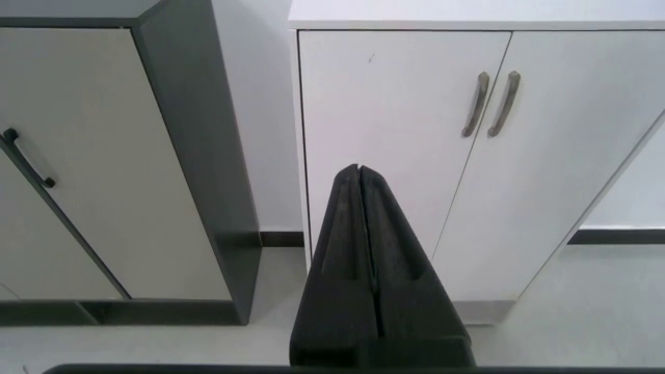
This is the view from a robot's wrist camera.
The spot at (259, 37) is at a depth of 645 mm.
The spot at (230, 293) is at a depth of 771 mm.
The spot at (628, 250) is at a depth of 1077 mm.
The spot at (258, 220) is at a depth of 1007 mm.
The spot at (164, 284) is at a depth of 740 mm.
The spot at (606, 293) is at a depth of 970 mm.
